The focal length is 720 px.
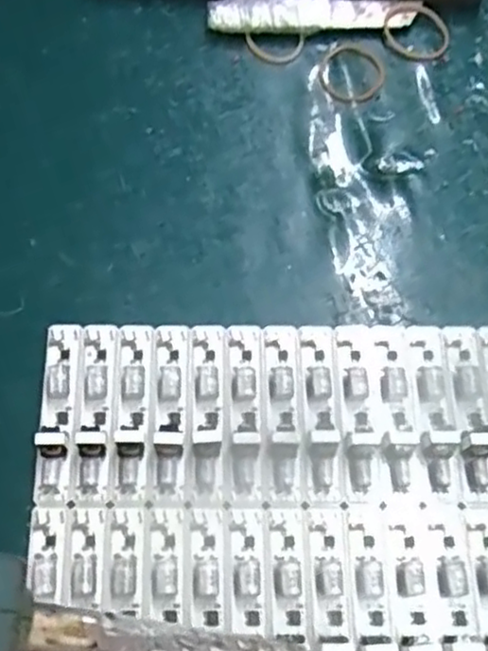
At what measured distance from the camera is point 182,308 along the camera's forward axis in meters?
0.304

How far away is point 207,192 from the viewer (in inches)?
12.90

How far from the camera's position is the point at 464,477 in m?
0.278

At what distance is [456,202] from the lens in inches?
13.00

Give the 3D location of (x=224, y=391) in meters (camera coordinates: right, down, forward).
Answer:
(-0.008, 0.026, 0.288)

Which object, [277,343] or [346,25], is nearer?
[277,343]

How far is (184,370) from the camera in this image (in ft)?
0.951

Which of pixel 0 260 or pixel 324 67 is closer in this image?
pixel 0 260

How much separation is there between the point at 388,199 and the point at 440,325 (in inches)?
2.50

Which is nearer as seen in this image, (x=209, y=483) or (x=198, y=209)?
(x=209, y=483)

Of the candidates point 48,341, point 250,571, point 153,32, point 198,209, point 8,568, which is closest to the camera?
point 8,568

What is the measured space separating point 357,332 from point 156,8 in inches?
7.61

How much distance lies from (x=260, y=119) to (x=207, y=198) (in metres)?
0.048

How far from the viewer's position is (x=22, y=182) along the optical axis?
0.331 meters

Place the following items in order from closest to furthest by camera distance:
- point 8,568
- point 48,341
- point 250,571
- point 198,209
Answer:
point 8,568 < point 250,571 < point 48,341 < point 198,209

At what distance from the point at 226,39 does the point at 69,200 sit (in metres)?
0.112

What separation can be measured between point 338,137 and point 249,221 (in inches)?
2.35

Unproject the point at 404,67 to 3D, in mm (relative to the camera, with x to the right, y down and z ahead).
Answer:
(77, -123, 359)

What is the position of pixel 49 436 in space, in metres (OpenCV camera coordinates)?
(-0.073, 0.042, 0.269)

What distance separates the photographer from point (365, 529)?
27.2 centimetres

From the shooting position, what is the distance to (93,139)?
0.338 meters

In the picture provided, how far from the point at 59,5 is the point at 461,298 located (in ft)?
0.795

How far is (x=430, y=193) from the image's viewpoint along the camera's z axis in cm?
33.1
